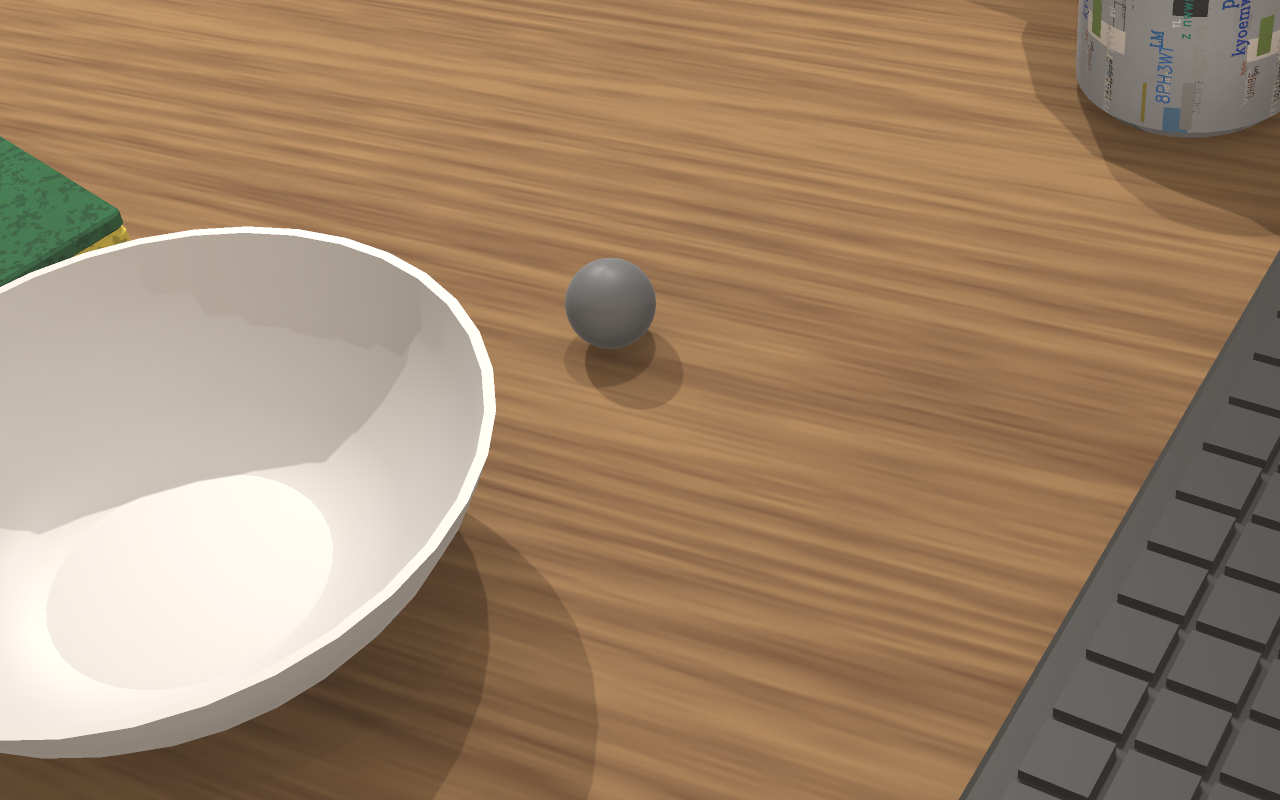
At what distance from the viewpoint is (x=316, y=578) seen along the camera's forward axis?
0.49 meters

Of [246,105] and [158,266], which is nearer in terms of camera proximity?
[158,266]

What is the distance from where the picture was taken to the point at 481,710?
454mm

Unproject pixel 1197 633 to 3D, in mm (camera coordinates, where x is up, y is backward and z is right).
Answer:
(-53, -424, 128)

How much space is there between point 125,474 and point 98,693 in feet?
0.26

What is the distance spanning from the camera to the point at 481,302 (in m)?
0.57

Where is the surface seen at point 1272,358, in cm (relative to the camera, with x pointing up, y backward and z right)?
(1.1, -48.9, 16.7)

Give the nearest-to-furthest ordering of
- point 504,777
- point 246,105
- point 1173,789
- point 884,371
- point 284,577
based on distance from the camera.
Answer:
point 1173,789 < point 504,777 < point 284,577 < point 884,371 < point 246,105

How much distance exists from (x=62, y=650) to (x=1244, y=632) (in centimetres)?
29.4

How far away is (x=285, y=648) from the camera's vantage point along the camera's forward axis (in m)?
0.47

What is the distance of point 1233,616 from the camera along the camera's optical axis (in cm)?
42.7

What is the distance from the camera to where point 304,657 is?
1.327ft

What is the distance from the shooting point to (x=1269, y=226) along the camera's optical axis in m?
0.56

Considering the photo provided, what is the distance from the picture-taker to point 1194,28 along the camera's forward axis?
0.56 meters

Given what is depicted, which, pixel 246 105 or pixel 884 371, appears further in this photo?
pixel 246 105

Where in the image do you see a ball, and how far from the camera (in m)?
[610,303], 0.532 m

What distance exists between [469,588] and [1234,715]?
0.632 feet

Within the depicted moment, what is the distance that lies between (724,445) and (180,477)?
154 mm
